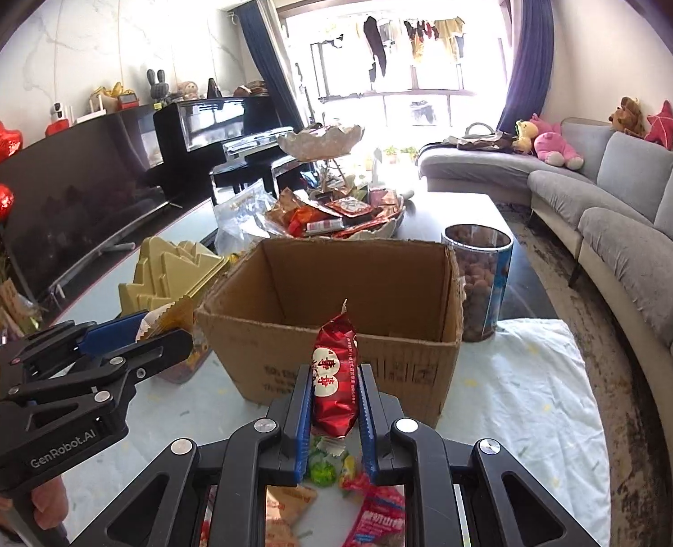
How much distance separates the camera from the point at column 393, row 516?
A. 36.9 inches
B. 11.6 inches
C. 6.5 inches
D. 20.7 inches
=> C. 6.5 inches
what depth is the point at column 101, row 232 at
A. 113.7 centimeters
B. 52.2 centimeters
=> A. 113.7 centimeters
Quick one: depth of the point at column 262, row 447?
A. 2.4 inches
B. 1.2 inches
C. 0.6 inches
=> A. 2.4 inches
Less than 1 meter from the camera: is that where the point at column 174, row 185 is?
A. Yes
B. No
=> B. No
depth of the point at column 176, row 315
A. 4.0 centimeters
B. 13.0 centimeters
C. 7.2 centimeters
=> B. 13.0 centimeters
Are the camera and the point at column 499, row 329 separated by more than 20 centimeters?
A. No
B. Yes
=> B. Yes
